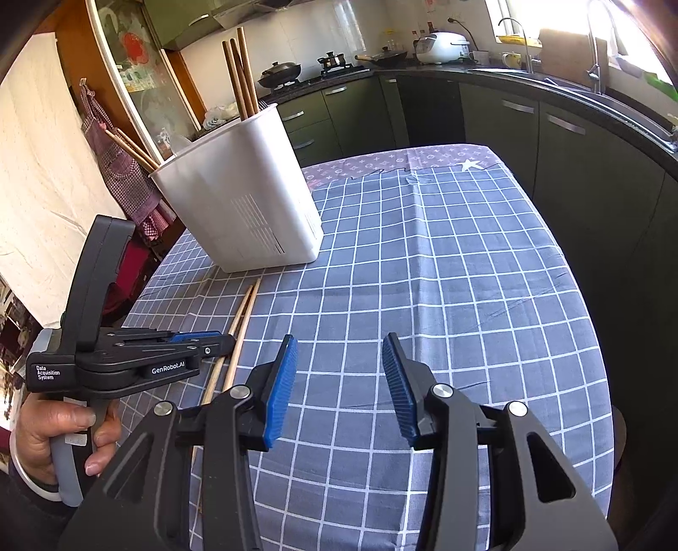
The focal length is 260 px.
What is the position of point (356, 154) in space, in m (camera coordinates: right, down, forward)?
(0.137, -0.898, 1.729)

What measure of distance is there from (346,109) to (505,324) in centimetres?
175.2

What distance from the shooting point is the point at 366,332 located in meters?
0.199

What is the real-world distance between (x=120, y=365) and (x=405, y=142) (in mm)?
1808

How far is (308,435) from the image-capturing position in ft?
0.510

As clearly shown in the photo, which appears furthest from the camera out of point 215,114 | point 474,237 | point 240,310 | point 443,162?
point 215,114

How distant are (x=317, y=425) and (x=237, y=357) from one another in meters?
0.101

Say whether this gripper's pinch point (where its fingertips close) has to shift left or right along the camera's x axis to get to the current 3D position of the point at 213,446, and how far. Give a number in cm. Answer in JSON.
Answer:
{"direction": "left", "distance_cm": 3.3}

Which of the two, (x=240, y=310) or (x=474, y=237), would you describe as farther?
(x=240, y=310)

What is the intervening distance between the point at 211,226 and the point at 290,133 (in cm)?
158.2

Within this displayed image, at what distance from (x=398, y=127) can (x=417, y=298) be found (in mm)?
1709

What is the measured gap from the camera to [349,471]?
131 mm

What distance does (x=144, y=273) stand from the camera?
120.4cm

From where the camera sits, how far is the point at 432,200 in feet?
0.937

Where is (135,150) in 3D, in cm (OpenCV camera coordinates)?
(-19.9, -12.8, 17.5)

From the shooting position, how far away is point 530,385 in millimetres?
128

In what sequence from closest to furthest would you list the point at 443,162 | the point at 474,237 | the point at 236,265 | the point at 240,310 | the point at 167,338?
the point at 167,338 → the point at 474,237 → the point at 240,310 → the point at 236,265 → the point at 443,162

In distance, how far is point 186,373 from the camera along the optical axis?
0.465 ft

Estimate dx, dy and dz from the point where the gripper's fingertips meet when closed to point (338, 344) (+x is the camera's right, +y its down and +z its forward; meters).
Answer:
(0.000, 0.014, 0.069)

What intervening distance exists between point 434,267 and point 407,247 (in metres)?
0.037

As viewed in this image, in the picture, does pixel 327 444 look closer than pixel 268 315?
Yes

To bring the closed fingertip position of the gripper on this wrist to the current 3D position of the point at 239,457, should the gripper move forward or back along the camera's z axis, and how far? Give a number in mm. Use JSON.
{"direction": "back", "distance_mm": 79}

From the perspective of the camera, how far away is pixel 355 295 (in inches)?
8.89

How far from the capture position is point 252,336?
230 millimetres

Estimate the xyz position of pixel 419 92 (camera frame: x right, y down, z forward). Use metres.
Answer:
(0.407, -0.923, 0.999)

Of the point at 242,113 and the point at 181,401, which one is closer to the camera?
the point at 242,113

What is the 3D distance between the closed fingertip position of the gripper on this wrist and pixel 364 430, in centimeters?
6.6
